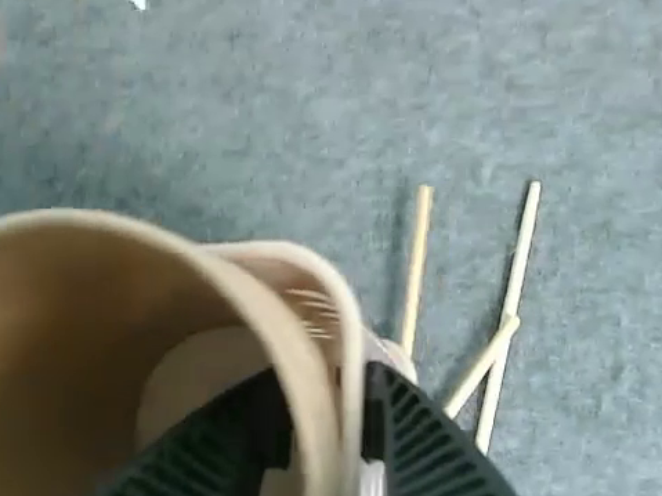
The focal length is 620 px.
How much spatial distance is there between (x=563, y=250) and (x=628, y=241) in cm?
2.4

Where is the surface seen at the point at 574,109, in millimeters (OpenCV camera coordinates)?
(90, -51, 235)

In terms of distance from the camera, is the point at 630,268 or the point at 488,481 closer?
the point at 488,481

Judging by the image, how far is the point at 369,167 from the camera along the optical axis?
0.238m

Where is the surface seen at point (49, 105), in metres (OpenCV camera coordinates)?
(-0.111, -0.056, 0.249)

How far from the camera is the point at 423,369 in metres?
0.233

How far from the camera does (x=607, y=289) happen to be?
0.231 meters

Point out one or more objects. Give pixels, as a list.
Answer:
- paper cup (40, 399)

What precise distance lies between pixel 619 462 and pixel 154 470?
19.6 cm

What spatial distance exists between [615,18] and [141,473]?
230 millimetres

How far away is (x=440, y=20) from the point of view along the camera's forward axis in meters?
0.240

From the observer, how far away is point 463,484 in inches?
3.55

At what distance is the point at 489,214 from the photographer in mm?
234

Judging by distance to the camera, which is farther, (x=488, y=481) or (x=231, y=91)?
(x=231, y=91)

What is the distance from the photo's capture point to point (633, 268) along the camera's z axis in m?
0.230

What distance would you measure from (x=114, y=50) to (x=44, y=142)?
0.045m

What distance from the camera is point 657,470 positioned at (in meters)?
0.227

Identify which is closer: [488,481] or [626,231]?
[488,481]
